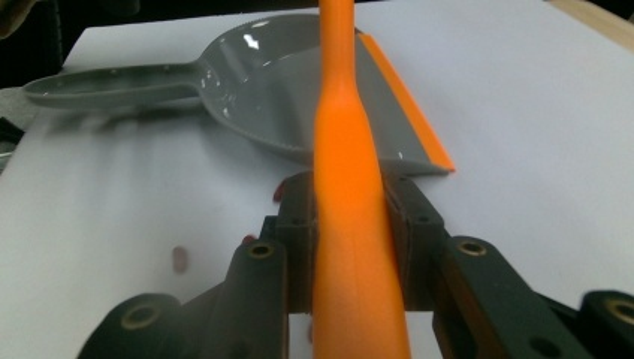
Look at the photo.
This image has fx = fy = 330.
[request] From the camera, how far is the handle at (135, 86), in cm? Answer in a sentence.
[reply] Relative to the camera, the handle at (135, 86) sits at a depth of 20.5 cm.
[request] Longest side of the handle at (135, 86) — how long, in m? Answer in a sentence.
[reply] Judging from the image, the handle at (135, 86) is about 0.097 m long.
